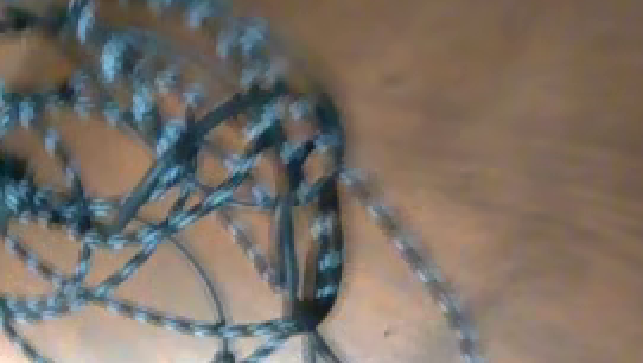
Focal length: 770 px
Check if the spot at (x=613, y=205) is closer to camera than the spot at (x=361, y=193). -> yes
Find the depth of the spot at (x=366, y=228). I need it in millimeters. No need to be exact. Answer in a sentence. -> Its depth is about 411 millimeters.
Based on this photo, what's the distance between the spot at (x=338, y=24) and the spot at (x=395, y=214) (millimeters)? No need to be exact. Tell me briefly. -> 138 millimeters
